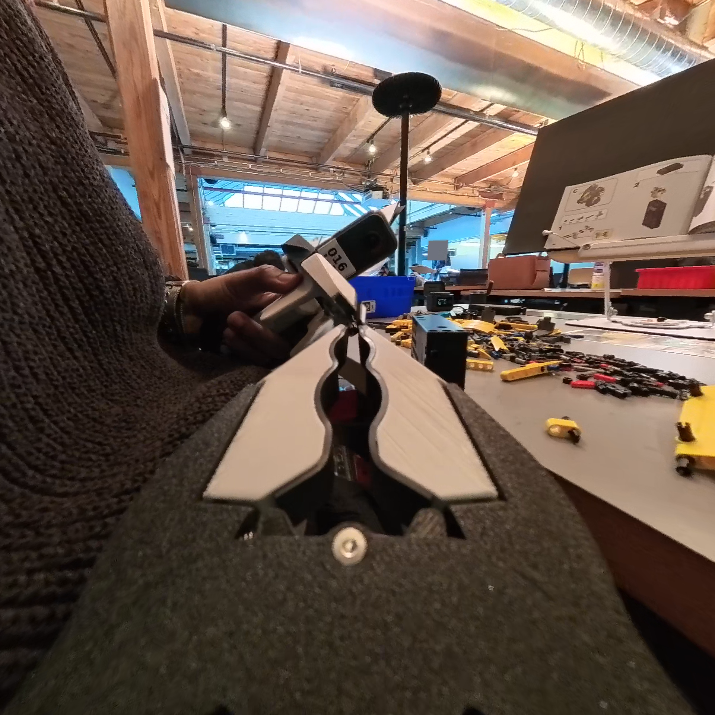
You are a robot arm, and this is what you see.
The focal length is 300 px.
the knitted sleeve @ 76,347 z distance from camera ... 4 inches
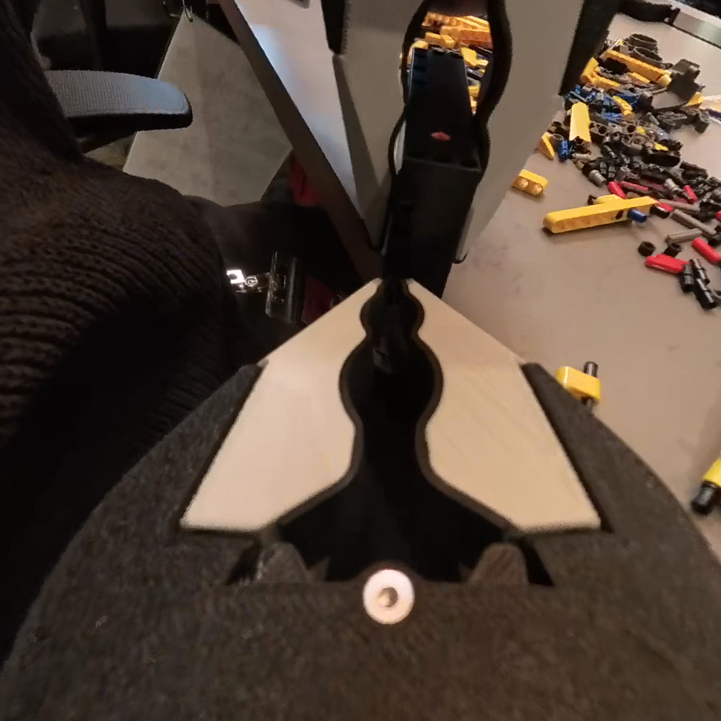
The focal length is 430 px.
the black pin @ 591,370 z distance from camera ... 6 inches
